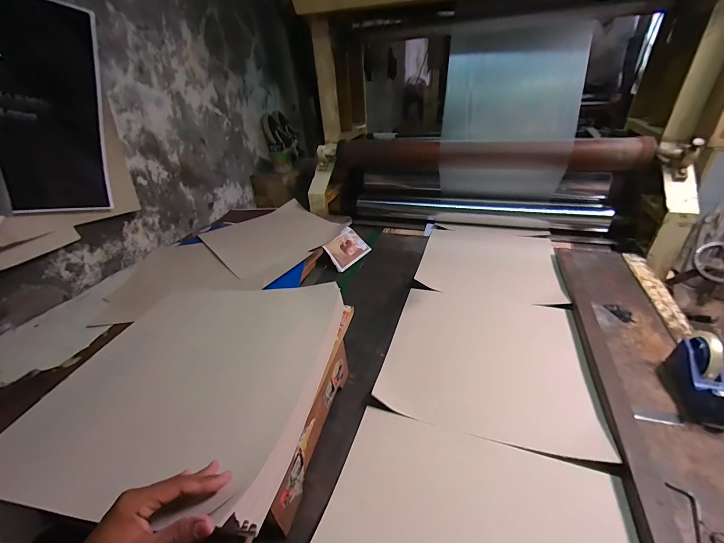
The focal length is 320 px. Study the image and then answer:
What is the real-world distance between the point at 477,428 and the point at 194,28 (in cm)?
157.2

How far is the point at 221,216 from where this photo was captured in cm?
148.0

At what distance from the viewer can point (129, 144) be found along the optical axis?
1.016 m

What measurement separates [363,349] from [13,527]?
2.179 ft

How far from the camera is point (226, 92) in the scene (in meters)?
1.379

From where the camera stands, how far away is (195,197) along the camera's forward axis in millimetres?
1330

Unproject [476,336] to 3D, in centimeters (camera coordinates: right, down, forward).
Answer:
(31.4, 18.0, 89.0)

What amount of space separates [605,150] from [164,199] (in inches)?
59.77

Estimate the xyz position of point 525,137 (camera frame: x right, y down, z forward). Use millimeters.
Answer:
(601, -492, 1192)

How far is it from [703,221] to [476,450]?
2.464 meters

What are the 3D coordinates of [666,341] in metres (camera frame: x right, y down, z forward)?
(0.738, 0.169, 0.787)

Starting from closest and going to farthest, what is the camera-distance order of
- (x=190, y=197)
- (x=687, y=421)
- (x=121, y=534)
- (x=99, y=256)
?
1. (x=121, y=534)
2. (x=687, y=421)
3. (x=99, y=256)
4. (x=190, y=197)

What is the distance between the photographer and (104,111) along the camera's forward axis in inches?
35.32

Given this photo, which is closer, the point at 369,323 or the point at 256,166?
the point at 369,323

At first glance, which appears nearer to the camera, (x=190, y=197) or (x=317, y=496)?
(x=317, y=496)

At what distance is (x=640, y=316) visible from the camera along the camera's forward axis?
2.827 feet

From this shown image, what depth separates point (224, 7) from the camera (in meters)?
1.283

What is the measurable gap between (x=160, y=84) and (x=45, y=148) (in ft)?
1.643

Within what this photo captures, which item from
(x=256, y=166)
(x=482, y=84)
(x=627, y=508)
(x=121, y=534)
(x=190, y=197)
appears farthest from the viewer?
(x=256, y=166)

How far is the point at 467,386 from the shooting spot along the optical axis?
78.6 centimetres

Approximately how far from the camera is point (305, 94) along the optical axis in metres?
1.826

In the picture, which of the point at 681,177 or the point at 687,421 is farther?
the point at 681,177

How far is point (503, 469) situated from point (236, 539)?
1.630 ft
